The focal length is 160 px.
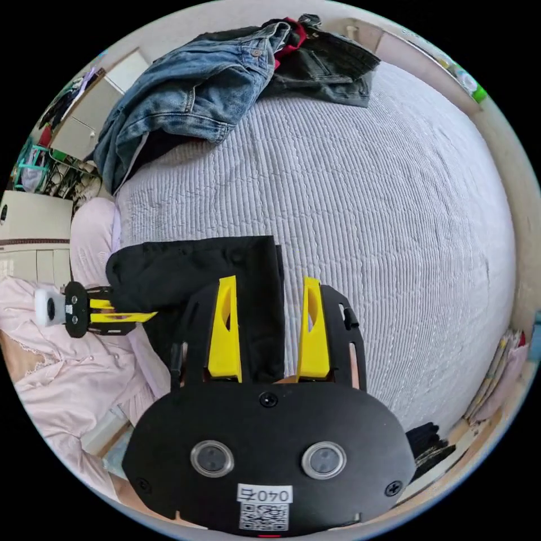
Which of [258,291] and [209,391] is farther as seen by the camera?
[258,291]

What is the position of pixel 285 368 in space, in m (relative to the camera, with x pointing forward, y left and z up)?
(0.260, -0.026, -0.166)

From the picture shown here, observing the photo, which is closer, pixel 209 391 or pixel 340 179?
pixel 209 391

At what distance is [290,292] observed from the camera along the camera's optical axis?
246 millimetres

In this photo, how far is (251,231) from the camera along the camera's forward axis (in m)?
0.239

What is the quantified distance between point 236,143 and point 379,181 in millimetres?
275

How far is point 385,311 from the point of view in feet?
0.810

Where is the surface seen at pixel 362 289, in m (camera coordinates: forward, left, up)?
(0.244, -0.154, -0.021)

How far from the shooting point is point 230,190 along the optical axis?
0.232 m

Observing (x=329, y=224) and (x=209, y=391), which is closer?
(x=209, y=391)

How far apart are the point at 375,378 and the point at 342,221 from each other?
350 millimetres

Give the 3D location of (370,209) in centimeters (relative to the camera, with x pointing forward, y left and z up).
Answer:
(22.9, -17.2, 11.8)

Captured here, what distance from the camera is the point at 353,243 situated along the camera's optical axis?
236mm

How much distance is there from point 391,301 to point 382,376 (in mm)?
189

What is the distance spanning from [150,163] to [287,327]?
44.5 centimetres

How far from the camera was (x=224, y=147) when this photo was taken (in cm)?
22.6

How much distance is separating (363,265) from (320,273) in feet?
0.259

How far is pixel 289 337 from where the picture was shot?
25.4cm

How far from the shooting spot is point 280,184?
8.99 inches

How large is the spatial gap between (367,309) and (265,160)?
313 millimetres

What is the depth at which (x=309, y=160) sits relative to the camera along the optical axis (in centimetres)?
22.7
